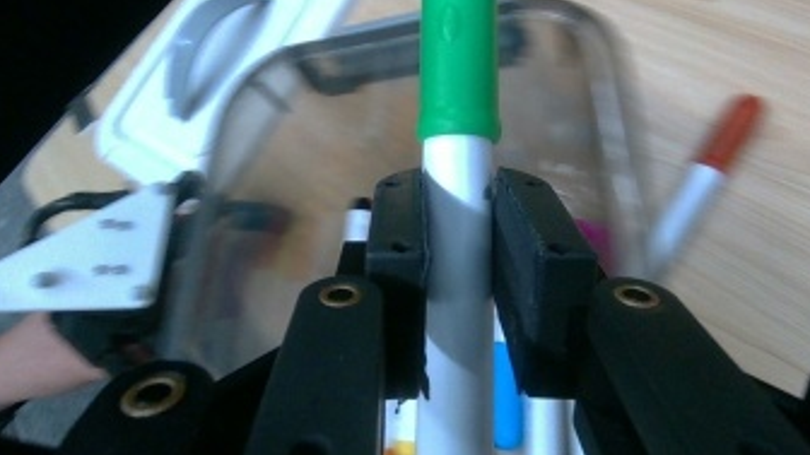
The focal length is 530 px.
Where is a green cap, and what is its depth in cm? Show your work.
Position in the image: (459, 73)
Opposite edges: (423, 32), (495, 34)
Span in pixels = √((495 − 423)² + (34 − 32)²) = 72 px
Actual span ≈ 1.5 cm
Distance from the camera = focal length × actual span ÷ span in pixels = 530 × 1.5 ÷ 72 = 11.0 cm
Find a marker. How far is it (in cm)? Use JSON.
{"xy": [459, 114], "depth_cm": 10.2}
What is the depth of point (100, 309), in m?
0.22
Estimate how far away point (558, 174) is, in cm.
29.6
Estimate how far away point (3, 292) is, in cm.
20.2
